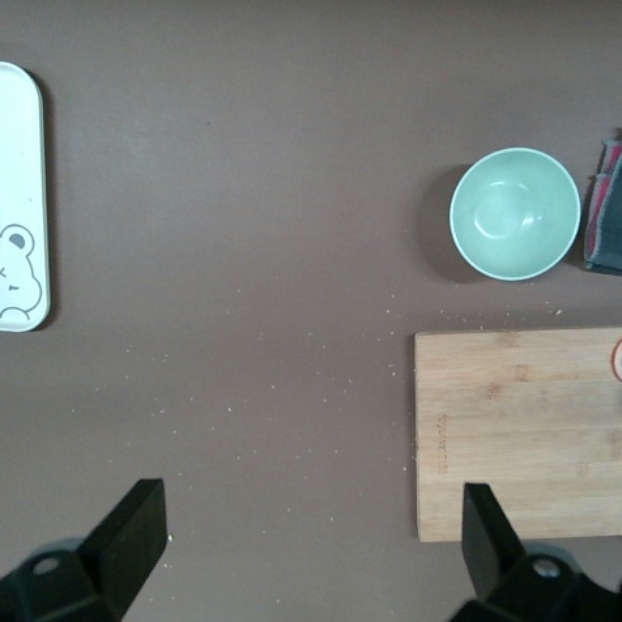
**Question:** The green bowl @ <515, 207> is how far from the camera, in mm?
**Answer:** About 498 mm

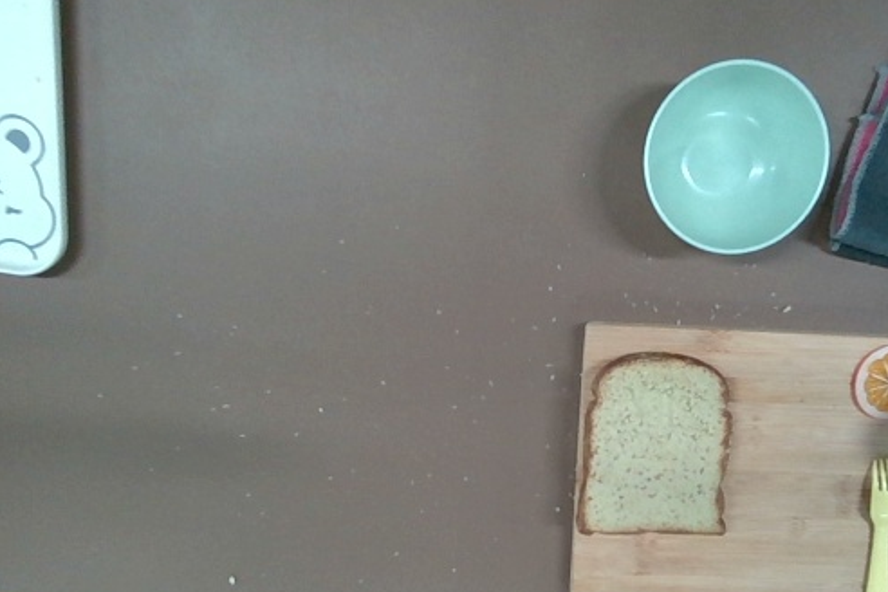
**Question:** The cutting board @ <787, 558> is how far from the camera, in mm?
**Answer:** About 565 mm

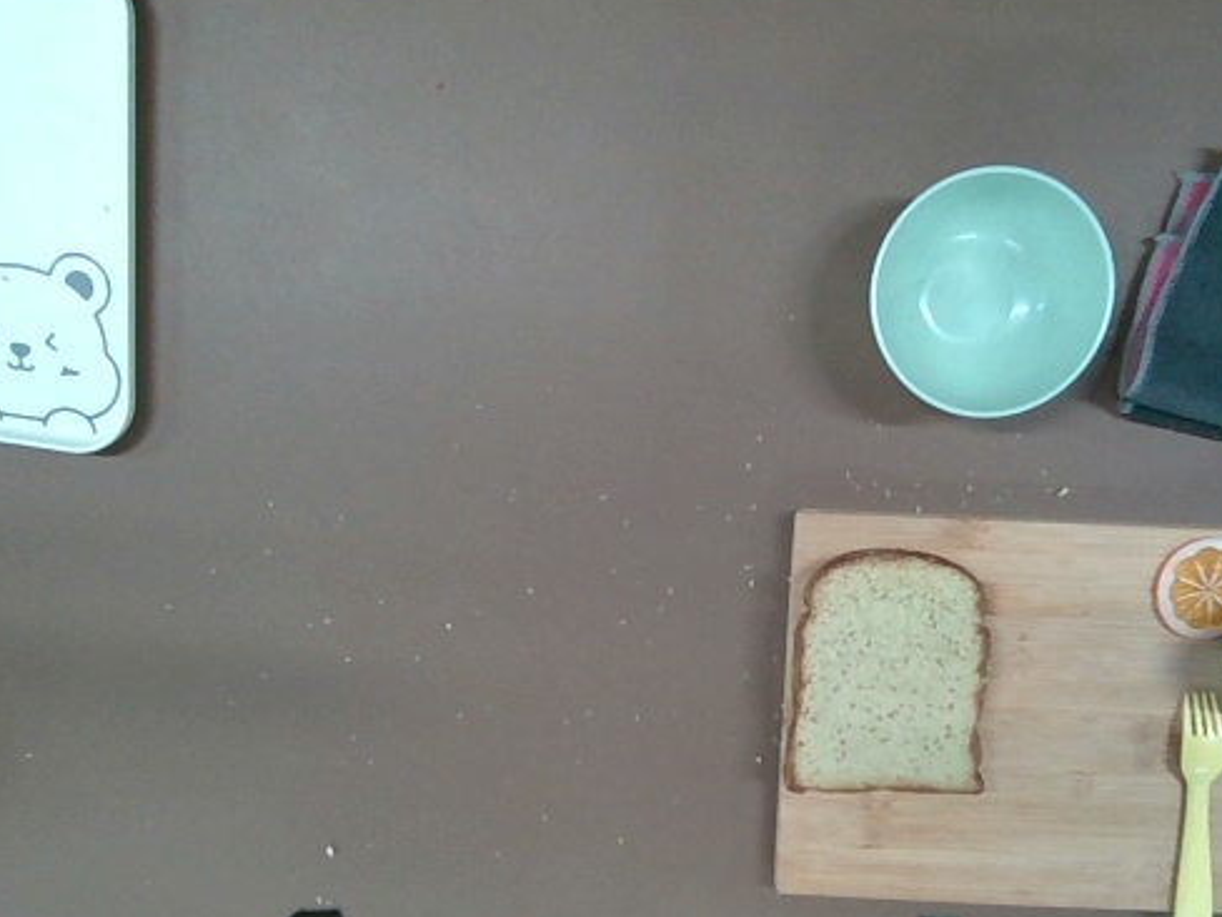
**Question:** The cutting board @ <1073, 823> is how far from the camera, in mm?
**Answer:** About 579 mm

